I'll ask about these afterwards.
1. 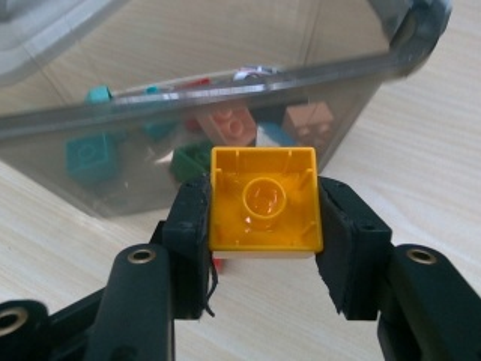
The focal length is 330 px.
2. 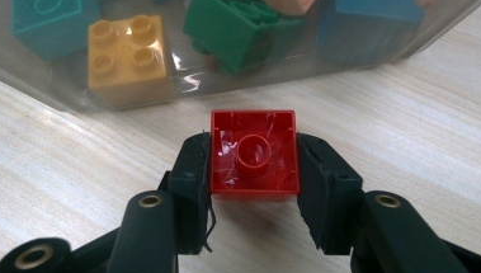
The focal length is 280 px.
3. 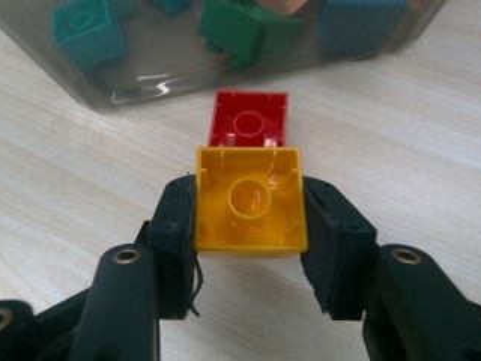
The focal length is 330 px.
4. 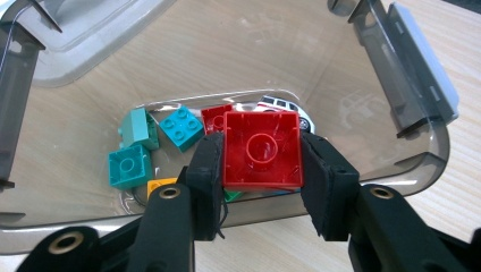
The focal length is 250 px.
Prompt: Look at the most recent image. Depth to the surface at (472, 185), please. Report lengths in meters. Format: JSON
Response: {"estimate_m": 0.248}

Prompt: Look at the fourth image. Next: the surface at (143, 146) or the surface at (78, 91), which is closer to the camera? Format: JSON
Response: {"estimate": "surface at (143, 146)"}

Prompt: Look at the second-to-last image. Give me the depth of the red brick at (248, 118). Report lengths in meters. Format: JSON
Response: {"estimate_m": 0.132}

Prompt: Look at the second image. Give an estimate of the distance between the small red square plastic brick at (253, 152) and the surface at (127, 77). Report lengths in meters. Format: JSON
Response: {"estimate_m": 0.057}

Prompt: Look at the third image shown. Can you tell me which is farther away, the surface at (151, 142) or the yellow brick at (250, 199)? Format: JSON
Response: {"estimate": "surface at (151, 142)"}

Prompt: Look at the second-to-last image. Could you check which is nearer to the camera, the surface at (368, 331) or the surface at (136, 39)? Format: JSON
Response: {"estimate": "surface at (368, 331)"}

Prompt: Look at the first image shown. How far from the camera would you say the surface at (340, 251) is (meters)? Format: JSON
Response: {"estimate_m": 0.078}

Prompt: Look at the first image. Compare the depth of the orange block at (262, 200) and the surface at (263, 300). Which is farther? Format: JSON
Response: {"estimate": "surface at (263, 300)"}

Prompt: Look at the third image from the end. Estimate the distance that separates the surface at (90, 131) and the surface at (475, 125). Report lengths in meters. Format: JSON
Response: {"estimate_m": 0.179}

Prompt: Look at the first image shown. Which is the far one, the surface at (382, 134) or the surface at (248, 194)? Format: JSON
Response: {"estimate": "surface at (382, 134)"}

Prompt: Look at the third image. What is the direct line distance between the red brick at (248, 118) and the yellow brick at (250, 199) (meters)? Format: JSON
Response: {"estimate_m": 0.045}

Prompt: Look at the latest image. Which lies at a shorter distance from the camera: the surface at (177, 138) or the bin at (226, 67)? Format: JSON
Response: {"estimate": "surface at (177, 138)"}

